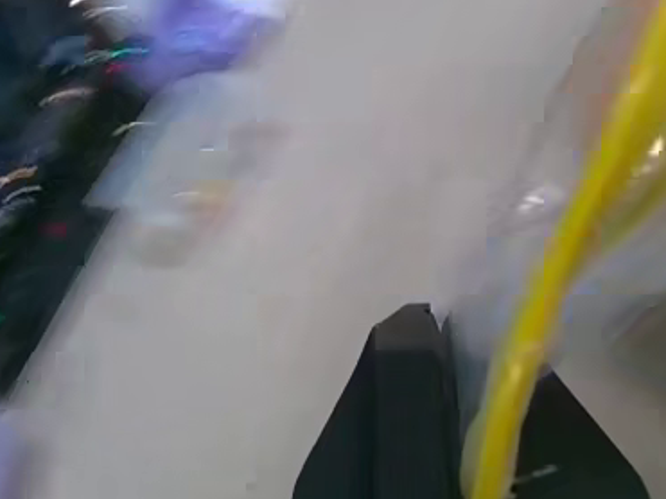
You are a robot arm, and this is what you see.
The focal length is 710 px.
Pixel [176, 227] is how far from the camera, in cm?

Approximately 40.8 cm.

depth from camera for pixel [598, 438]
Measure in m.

Approximately 0.066 m.

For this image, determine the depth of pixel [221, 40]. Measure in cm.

Approximately 54.8 cm.

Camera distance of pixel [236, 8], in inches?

Approximately 21.4 in.

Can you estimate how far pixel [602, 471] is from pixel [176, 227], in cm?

Approximately 36.4 cm.

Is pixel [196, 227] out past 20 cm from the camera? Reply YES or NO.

YES.

